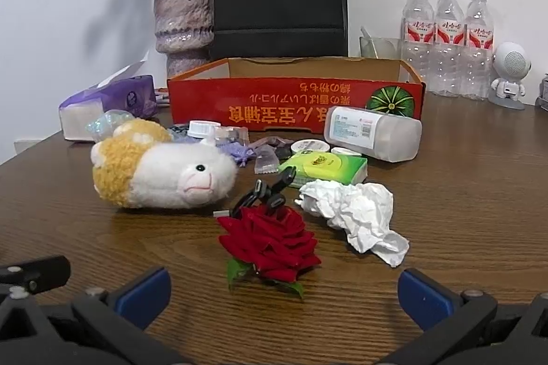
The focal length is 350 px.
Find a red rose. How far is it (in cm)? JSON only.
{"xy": [274, 242], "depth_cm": 18.1}
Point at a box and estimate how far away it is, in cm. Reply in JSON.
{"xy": [259, 94], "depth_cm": 41.5}
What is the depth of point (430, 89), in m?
0.648
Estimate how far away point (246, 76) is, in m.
0.632
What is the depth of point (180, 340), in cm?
16.1
